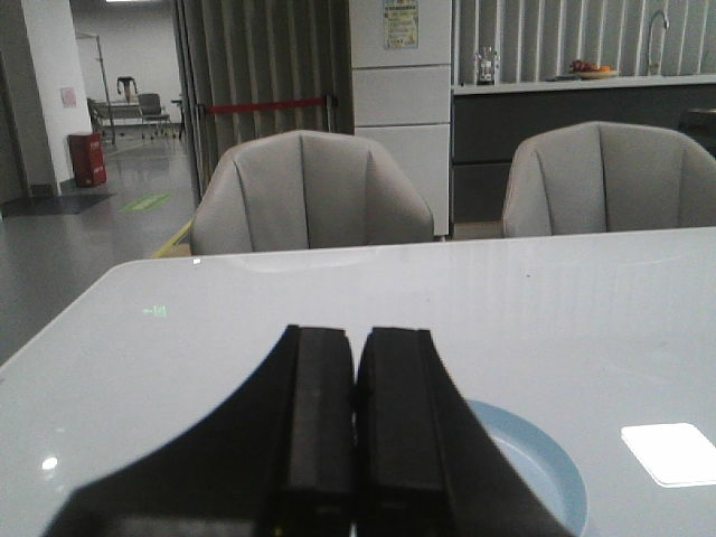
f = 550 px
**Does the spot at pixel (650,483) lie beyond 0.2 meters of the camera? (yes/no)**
Yes

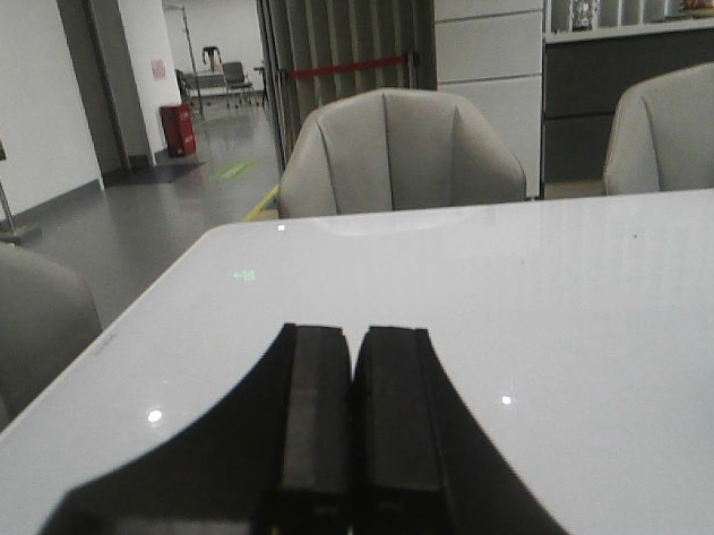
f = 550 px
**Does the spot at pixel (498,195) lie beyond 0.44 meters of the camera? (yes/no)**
Yes

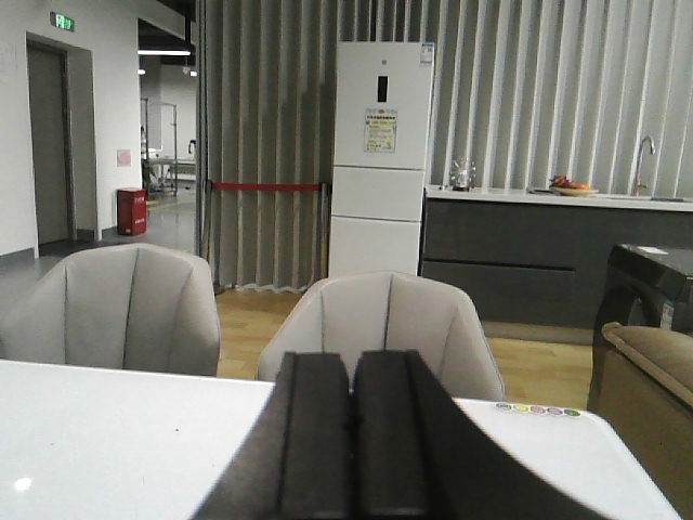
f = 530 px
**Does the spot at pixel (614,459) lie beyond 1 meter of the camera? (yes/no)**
No

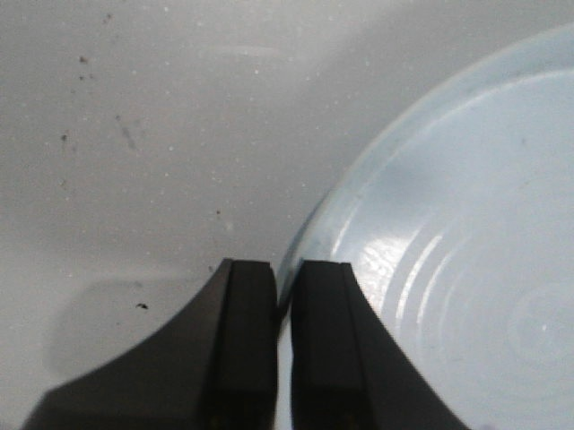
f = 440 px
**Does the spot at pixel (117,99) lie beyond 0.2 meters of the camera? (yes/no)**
No

